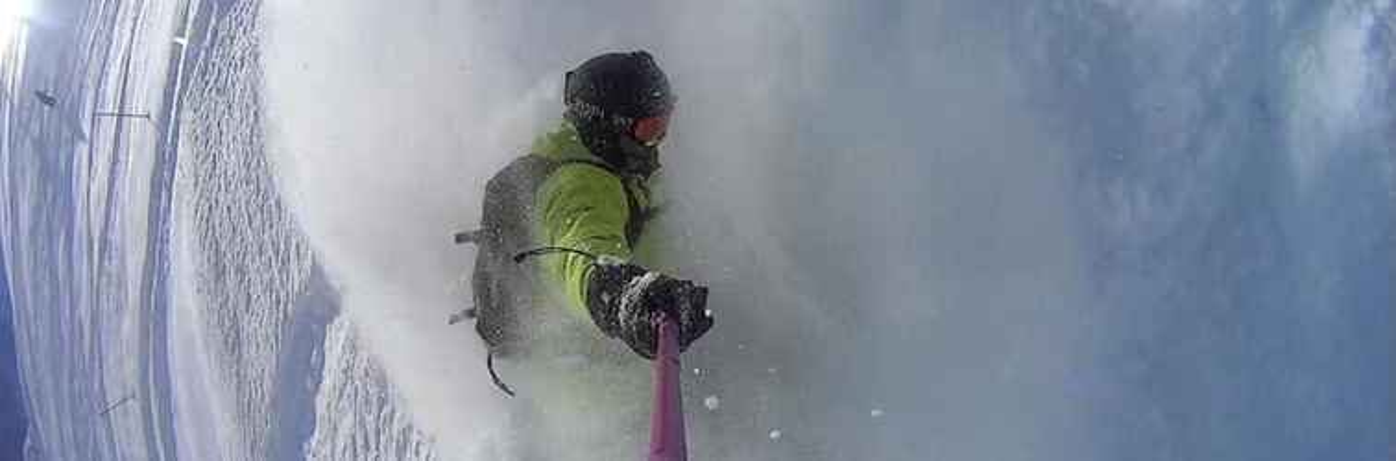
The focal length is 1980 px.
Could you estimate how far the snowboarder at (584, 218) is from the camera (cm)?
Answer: The camera is 395 cm from the snowboarder at (584, 218).
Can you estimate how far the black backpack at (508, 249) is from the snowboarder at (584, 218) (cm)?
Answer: Approximately 40 cm.
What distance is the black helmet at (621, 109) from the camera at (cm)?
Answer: About 422 cm from the camera.
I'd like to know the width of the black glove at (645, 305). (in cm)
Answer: About 15 cm.
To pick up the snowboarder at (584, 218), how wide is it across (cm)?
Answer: About 50 cm.
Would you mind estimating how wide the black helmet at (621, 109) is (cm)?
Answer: I'd put it at 22 cm.
